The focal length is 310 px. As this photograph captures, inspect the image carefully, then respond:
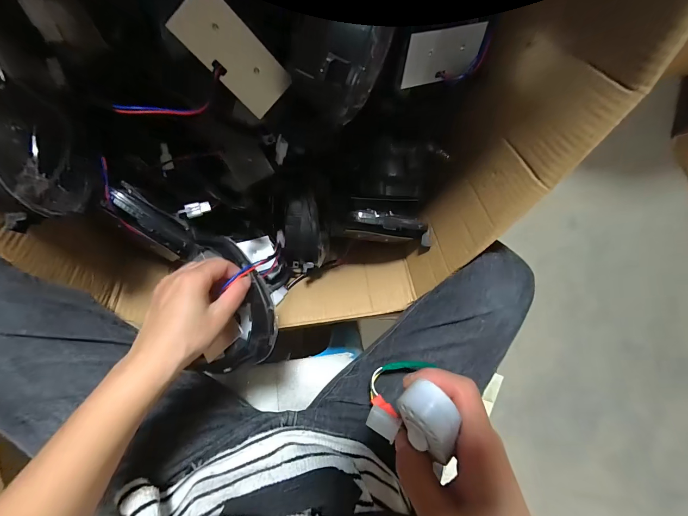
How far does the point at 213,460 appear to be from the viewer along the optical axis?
0.29 metres

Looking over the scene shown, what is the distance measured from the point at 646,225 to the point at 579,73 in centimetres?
94.1

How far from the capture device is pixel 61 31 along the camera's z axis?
0.890 feet

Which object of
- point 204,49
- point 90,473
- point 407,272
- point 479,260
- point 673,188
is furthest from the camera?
point 673,188

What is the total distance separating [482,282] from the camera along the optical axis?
1.172 feet

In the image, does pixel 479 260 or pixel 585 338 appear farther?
pixel 585 338

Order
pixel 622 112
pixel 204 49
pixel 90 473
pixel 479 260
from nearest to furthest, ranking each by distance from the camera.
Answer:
pixel 90 473, pixel 622 112, pixel 204 49, pixel 479 260

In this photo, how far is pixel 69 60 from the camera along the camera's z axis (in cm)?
28.1

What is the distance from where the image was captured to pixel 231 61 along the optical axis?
272 mm

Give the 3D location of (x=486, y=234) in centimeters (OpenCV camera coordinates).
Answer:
(16.2, -2.7, 34.6)

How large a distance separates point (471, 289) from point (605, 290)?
2.564 feet

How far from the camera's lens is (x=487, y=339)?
0.34 m

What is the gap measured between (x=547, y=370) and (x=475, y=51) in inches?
34.39

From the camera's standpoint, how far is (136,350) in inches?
8.83

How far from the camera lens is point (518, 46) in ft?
1.05

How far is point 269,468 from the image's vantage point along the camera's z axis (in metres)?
0.27

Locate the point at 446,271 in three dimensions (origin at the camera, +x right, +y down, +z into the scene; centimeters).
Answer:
(13.2, 1.8, 39.2)

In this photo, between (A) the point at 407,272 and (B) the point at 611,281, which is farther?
(B) the point at 611,281

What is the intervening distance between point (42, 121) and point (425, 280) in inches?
17.50

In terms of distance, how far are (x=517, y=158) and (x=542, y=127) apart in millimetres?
36

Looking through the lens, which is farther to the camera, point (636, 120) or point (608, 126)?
point (636, 120)

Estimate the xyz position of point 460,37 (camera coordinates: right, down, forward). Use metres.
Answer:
(0.119, -0.226, 0.313)

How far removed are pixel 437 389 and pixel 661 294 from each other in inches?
46.86
